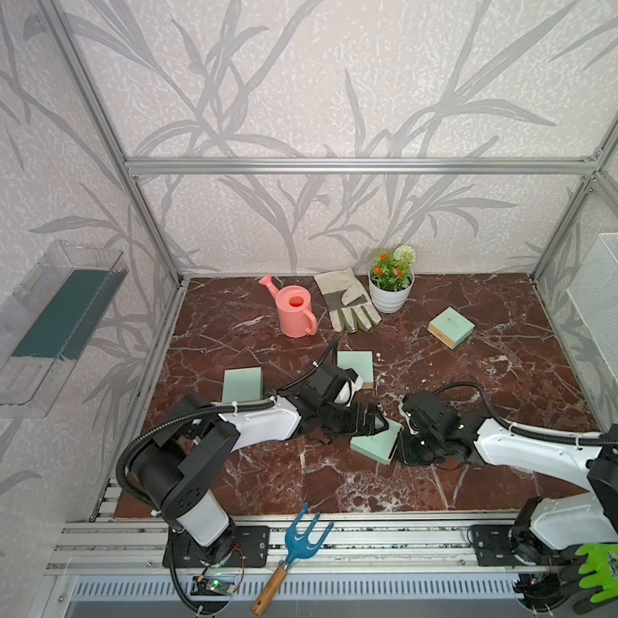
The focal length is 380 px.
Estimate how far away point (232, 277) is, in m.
1.25
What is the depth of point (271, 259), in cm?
122.4
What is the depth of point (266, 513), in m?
0.79
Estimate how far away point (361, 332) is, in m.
1.09
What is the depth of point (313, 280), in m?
1.23
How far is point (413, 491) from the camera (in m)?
0.82
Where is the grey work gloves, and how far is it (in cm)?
(350, 310), 113.0 cm
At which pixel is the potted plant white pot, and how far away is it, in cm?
(391, 276), 102.4 cm
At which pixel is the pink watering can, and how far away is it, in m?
(296, 319), 1.023 m
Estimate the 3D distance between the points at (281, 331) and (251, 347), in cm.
9.5
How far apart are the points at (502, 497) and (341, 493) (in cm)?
34.7
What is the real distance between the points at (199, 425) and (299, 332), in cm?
57.2
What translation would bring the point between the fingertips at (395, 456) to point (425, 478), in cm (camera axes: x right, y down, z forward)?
6.5, 4.2, -1.9
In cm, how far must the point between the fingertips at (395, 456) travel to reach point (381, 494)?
8.6
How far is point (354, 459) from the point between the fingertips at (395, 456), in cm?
9.4
